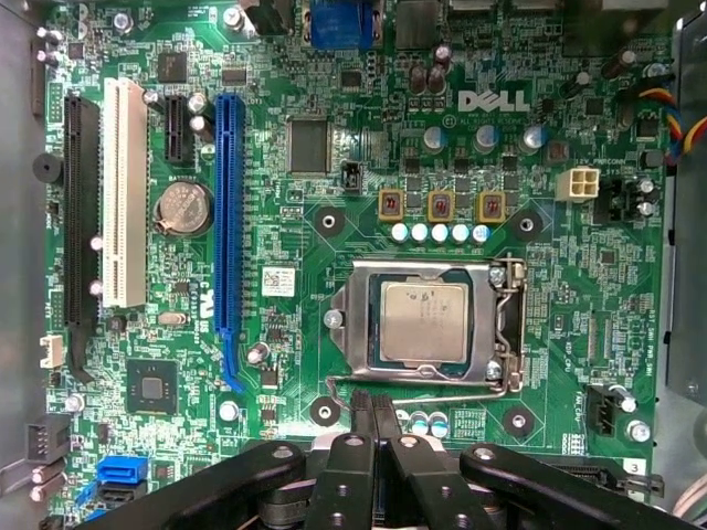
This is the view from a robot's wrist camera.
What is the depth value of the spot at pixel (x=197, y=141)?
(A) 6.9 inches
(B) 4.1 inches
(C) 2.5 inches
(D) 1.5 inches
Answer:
(A) 6.9 inches
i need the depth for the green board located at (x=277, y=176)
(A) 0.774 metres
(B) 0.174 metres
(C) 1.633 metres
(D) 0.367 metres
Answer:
(B) 0.174 metres
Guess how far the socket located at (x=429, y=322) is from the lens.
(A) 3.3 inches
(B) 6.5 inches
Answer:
(B) 6.5 inches
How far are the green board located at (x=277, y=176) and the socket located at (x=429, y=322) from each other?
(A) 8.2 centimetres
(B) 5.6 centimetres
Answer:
(A) 8.2 centimetres
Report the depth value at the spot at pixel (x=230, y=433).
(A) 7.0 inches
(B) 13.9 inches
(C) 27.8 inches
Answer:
(A) 7.0 inches
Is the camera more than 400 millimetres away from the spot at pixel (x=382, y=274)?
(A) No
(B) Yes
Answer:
(A) No
